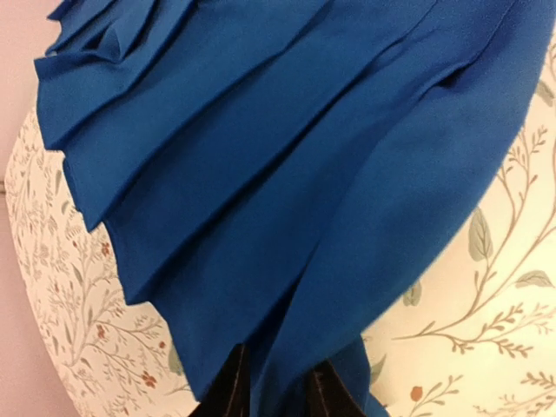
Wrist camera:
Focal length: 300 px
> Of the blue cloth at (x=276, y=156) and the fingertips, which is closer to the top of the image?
the blue cloth at (x=276, y=156)
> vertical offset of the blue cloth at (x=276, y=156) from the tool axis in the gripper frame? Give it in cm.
4.1 cm up
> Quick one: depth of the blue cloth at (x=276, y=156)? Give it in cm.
16.2 cm
